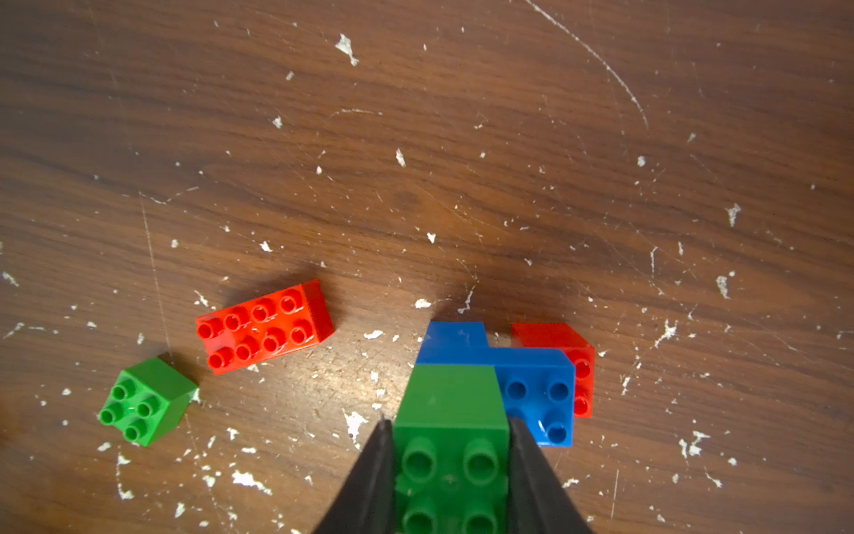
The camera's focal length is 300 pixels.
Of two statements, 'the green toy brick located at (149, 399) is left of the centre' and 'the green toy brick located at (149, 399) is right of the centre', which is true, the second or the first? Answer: The first
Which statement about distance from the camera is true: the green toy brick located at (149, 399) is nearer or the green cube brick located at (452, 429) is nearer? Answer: The green cube brick is nearer
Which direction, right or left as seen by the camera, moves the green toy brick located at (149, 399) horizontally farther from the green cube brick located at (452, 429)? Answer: Left
